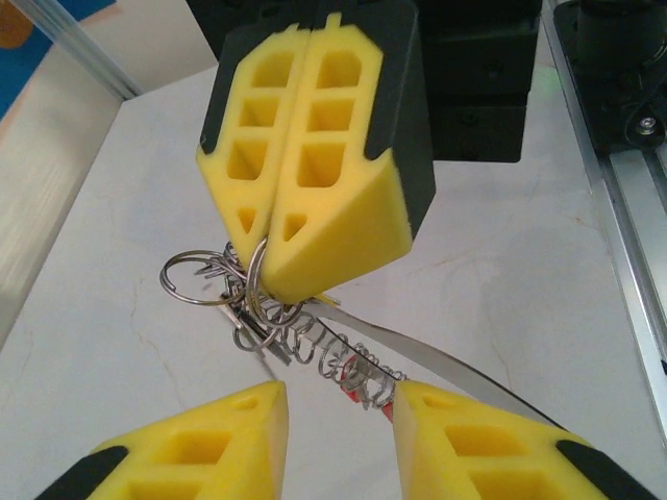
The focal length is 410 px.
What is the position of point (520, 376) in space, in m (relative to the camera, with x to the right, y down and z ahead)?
(0.126, 0.086, 0.276)

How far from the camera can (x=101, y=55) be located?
0.755 m

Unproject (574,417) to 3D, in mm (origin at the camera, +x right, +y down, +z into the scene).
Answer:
(150, 105, 253)

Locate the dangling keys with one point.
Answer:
(355,373)

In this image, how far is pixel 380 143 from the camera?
0.275ft

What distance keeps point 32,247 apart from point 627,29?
0.778m

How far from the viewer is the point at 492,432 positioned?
0.231 ft

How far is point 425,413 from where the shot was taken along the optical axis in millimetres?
74

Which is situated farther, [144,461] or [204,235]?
[204,235]

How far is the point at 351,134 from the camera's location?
87mm

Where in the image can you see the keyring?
(194, 278)

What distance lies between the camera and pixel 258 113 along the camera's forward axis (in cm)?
10.3

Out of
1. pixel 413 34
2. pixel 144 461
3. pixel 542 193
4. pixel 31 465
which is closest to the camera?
pixel 144 461

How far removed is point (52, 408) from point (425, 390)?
0.513m

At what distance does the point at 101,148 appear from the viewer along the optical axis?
0.719m

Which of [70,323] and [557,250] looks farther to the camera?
[70,323]

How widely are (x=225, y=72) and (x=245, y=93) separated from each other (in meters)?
0.011

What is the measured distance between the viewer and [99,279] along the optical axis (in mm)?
528

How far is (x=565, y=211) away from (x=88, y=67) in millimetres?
832
